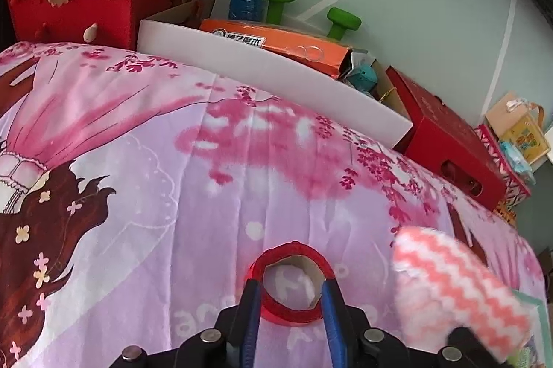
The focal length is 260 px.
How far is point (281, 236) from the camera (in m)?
0.182
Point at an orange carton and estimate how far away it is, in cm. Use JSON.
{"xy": [327, 56], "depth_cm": 27.2}
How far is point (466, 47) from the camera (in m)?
0.433
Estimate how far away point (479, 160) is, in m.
0.420
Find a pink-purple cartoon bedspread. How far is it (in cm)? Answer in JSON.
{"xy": [118, 187], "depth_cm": 14.6}
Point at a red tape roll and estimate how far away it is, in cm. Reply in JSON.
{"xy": [294, 253], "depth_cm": 16.4}
